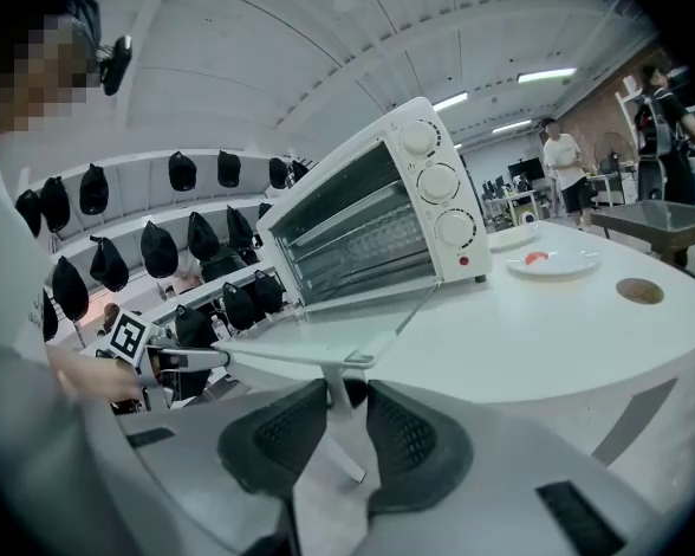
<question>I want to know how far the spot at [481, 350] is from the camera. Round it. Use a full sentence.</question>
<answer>Measured from the camera, the spot at [481, 350] is 12 cm away.</answer>
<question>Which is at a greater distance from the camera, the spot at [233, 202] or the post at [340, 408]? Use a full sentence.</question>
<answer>Between the spot at [233, 202] and the post at [340, 408], the more distant from the lens is the spot at [233, 202].</answer>
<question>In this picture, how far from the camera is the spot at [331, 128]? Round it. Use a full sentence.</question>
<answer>Seen from the camera, the spot at [331, 128] lies at a depth of 255 cm.</answer>
